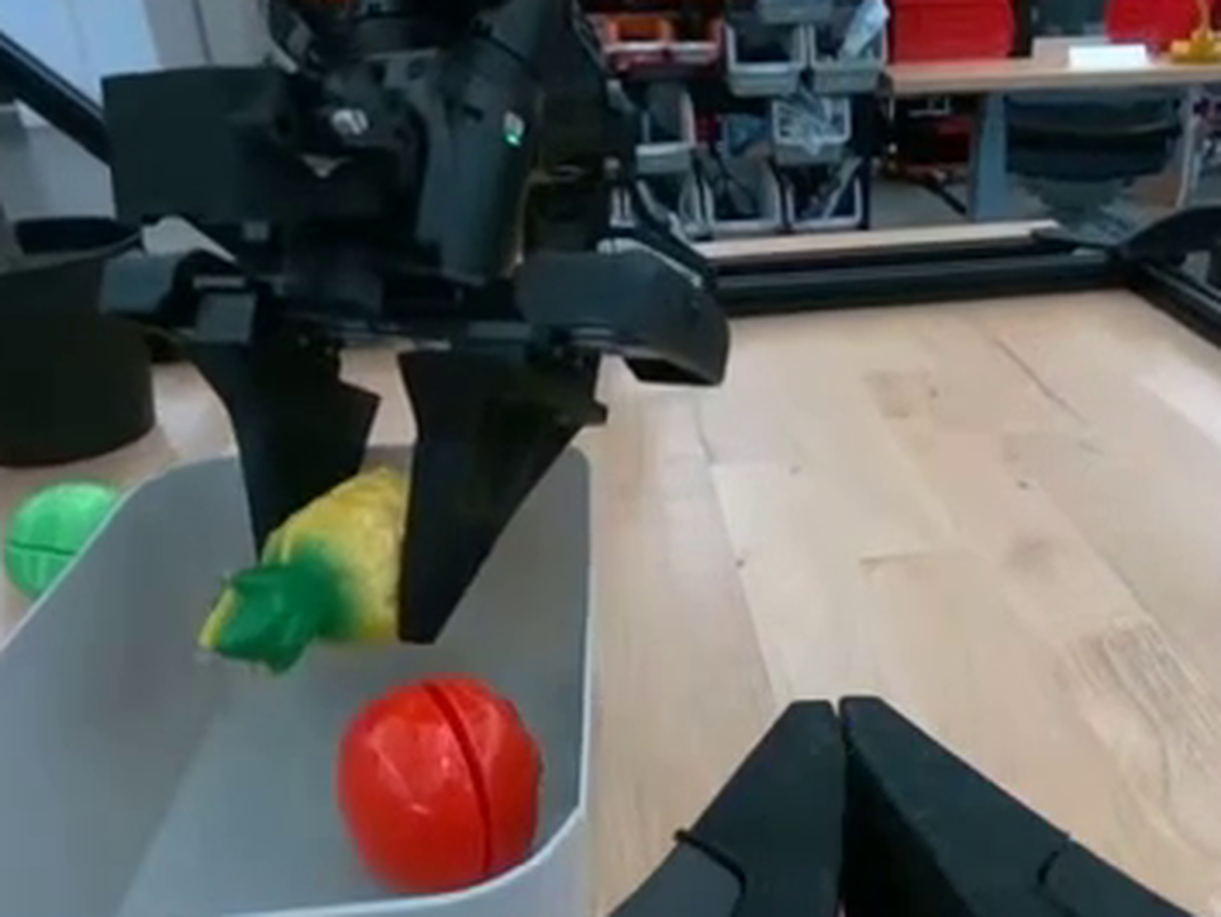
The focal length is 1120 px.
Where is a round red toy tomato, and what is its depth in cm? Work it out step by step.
Location: (436, 773)
Edges: (350, 830), (529, 741)
Size in pixels = sqrt((529 - 350)^2 + (830 - 741)^2) = 200 px
Real size: about 4.7 cm
Depth = focal length * real size / size in pixels = 1120 * 4.7 / 200 = 26.3 cm
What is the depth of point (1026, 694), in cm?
35.7
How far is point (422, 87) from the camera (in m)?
0.262
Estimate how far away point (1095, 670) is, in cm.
36.8
